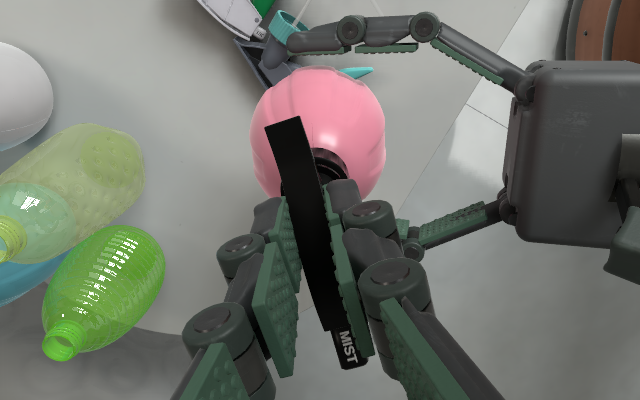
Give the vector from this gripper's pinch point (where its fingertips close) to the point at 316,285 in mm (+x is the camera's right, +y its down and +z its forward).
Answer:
(1, 17, 4)

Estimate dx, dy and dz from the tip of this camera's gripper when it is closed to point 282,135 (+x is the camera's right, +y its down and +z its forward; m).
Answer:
(-0.012, -0.039, 0.012)

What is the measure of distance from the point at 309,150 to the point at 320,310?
6.0 cm

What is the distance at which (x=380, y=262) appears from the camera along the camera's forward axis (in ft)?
0.380

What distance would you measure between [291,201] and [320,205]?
0.011 m

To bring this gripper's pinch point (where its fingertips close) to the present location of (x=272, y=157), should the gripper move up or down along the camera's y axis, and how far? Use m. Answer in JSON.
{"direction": "up", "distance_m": 0.035}

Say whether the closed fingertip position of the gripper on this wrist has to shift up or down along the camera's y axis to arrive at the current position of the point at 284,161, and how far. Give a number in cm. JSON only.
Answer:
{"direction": "up", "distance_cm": 2.9}

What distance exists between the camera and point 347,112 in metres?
0.241

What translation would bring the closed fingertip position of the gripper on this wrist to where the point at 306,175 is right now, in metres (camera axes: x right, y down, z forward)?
(-0.003, -0.023, 0.013)

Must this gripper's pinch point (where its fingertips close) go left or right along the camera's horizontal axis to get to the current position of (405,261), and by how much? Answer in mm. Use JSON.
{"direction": "right", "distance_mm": 23}

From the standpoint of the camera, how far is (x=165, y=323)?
0.486m

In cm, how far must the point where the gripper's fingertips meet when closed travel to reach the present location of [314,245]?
0.6

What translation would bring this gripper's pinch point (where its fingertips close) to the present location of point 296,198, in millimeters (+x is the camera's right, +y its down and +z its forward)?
(-6, -15, 11)

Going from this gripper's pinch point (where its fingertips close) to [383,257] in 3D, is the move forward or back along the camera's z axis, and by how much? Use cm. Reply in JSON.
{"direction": "back", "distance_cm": 4.4}

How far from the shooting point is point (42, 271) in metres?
0.378

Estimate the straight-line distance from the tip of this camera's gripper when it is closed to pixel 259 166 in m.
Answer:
0.091

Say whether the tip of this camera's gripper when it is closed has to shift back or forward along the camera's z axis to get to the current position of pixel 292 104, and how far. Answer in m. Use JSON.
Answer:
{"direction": "forward", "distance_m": 0.072}

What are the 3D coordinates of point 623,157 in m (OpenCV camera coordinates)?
(0.148, -0.021, 0.233)

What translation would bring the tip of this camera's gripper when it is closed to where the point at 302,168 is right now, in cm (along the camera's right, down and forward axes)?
(-0.4, -2.6, 1.4)
